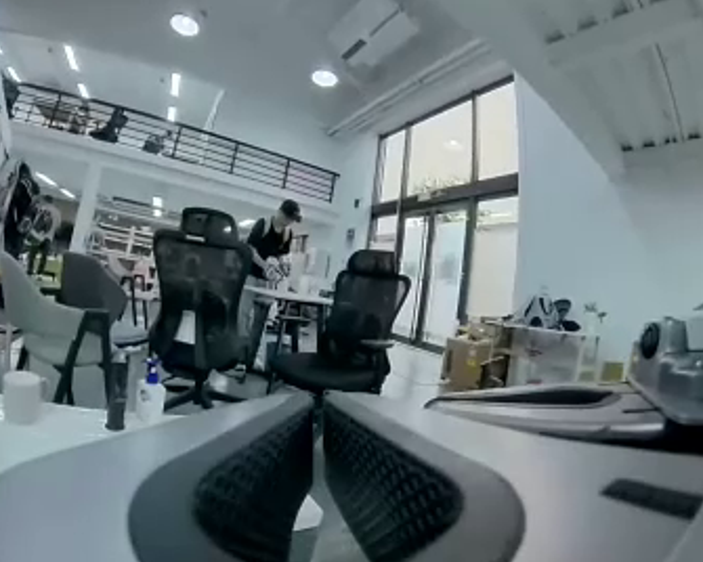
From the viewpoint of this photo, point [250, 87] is 570 centimetres away.
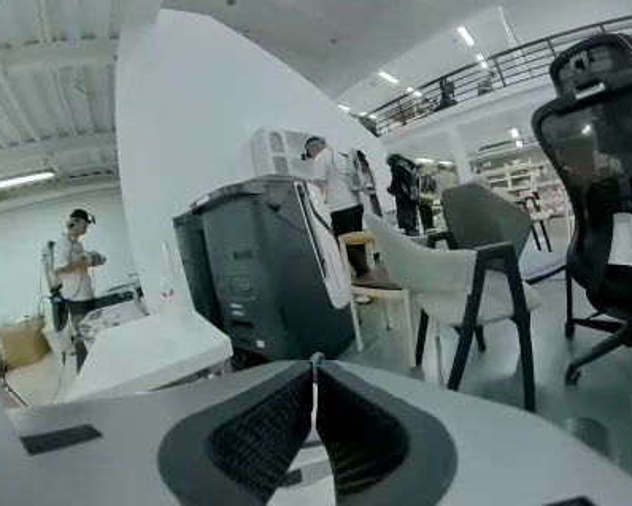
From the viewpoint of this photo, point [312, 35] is 471 centimetres away.
